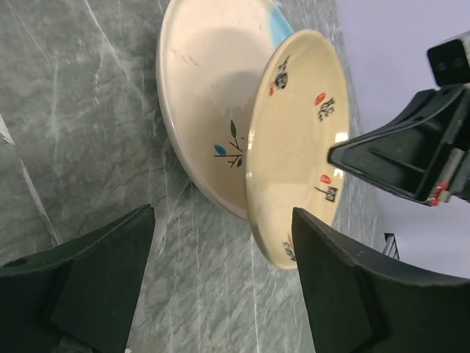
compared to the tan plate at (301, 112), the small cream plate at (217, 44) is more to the left in this shot.
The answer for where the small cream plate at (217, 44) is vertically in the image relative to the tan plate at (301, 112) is up.
